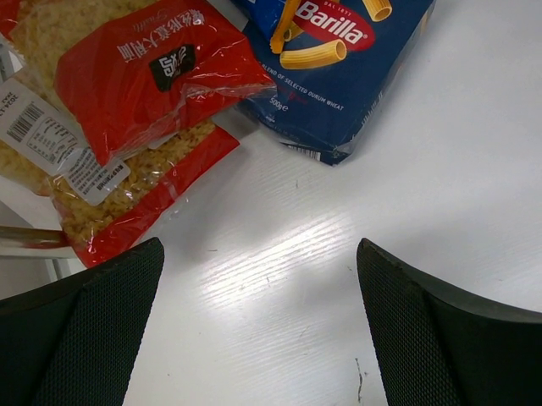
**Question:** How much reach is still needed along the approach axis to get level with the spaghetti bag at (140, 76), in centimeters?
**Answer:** Approx. 14.4 cm.

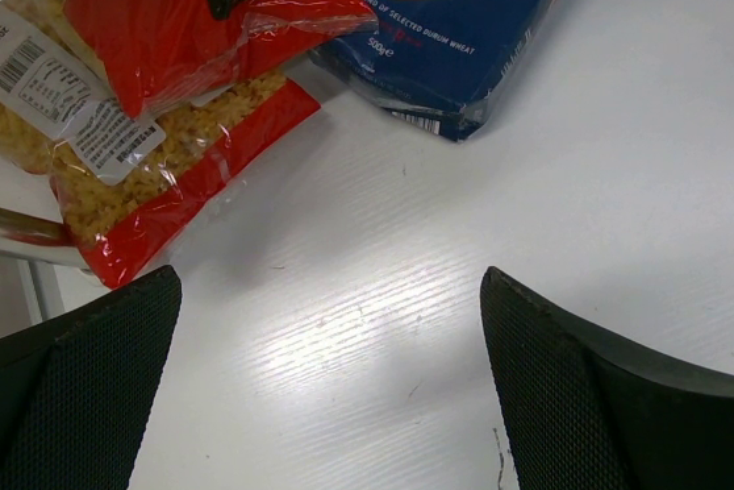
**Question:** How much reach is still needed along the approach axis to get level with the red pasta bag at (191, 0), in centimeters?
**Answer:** Approx. 17.2 cm.

